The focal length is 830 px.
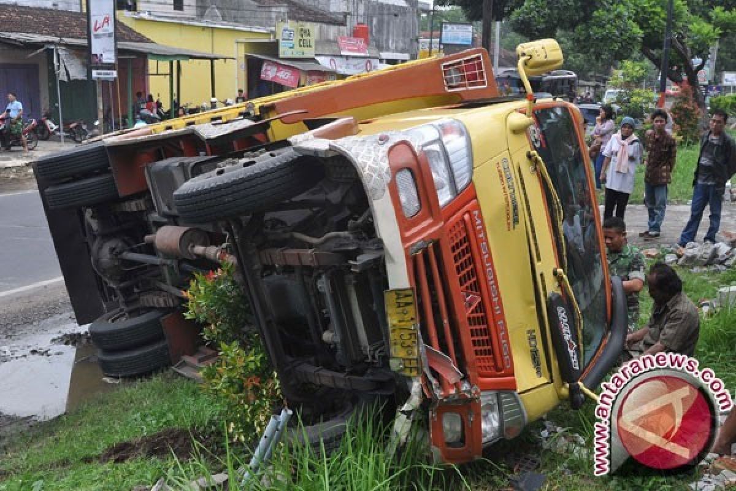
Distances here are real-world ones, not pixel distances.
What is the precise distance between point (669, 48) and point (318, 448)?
21264mm

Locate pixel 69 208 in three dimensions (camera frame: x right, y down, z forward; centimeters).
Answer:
(-213, -26, 591)

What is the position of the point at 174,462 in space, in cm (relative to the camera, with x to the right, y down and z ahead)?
(-92, 103, 397)

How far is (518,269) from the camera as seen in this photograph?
12.5 ft

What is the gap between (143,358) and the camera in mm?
6047

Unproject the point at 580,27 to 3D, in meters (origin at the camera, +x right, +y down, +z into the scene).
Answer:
(5.44, -5.58, 21.27)

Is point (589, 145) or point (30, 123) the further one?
point (30, 123)

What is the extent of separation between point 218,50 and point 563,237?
31.2 meters

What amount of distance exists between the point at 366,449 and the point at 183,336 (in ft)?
9.97

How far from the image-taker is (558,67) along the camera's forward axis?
516cm

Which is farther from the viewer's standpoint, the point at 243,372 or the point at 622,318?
the point at 622,318

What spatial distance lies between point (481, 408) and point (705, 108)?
2304 cm

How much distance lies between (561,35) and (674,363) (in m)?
52.9

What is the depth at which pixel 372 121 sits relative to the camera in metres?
4.83

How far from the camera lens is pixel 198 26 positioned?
31953mm

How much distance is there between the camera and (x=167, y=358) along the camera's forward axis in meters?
6.10

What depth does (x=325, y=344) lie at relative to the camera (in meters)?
4.00

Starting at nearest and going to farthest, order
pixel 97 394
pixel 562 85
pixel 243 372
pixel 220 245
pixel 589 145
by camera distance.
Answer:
1. pixel 243 372
2. pixel 220 245
3. pixel 97 394
4. pixel 589 145
5. pixel 562 85

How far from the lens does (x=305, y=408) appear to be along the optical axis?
411 cm

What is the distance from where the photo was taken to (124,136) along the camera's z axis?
581 cm

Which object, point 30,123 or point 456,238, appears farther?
point 30,123

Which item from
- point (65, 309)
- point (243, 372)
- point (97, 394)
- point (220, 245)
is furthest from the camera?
point (65, 309)

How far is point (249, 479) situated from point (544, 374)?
58.1 inches
